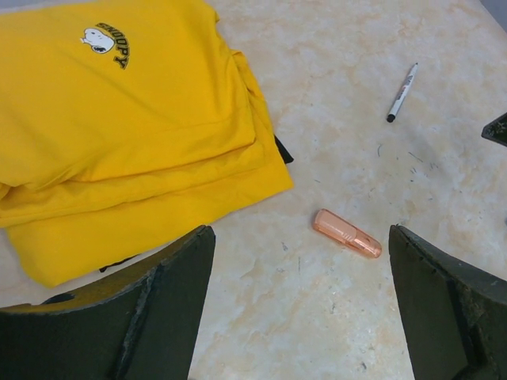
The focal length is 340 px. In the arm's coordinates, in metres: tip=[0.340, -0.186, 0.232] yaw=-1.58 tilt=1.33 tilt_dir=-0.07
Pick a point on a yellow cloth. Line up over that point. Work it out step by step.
Yellow cloth: pixel (119, 150)
Going straight down, the gripper lands at: (250, 301)
Offset right in the image: about -0.136 m
Offset up in the image: about 0.123 m
Image right, in the arm's axes = (cos(yaw), sin(yaw)) = (cos(-1.58), sin(-1.58)) = (-0.009, -1.000)
Image up, in the arm's axes = (-sin(yaw), cos(yaw)) = (1.000, -0.009)
Move = offset right * image right + offset up * image up = -0.136 * (-0.009, -1.000) + 0.123 * (1.000, -0.009) = (0.124, 0.135) m
New position = tip + move = (0.340, -0.186) + (0.124, 0.135) = (0.464, -0.051) m
Distance to move = sqrt(0.124^2 + 0.135^2) = 0.183 m
Lined up already (within 0.02 m)? 0.183 >= 0.02, so no
